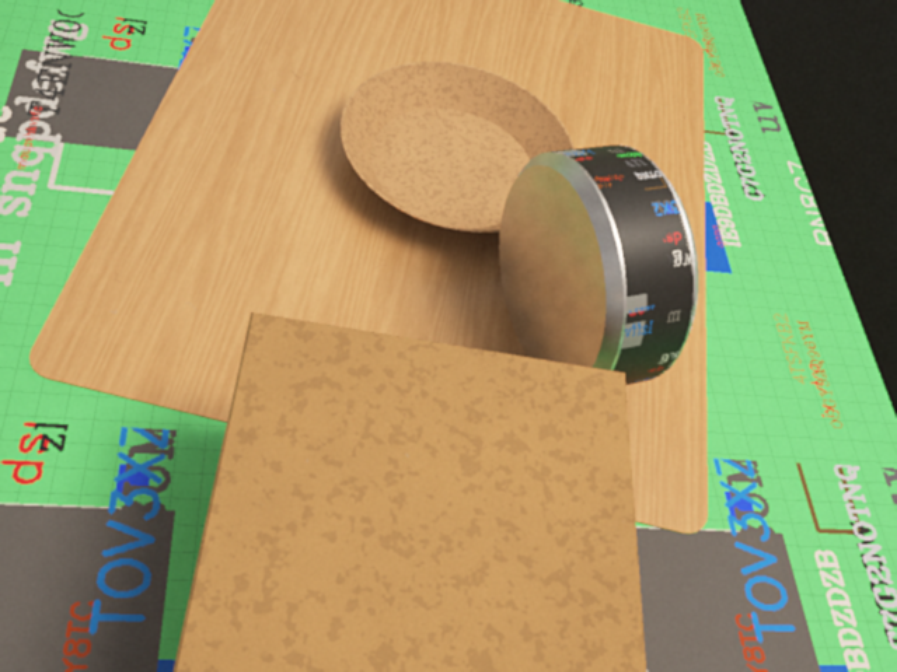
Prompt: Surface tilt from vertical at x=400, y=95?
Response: 45°

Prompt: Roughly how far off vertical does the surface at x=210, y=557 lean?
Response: 90°

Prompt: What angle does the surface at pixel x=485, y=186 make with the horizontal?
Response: 0°

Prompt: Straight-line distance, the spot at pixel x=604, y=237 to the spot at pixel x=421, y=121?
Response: 16 cm

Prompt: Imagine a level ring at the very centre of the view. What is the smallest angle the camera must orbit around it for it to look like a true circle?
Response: 38°

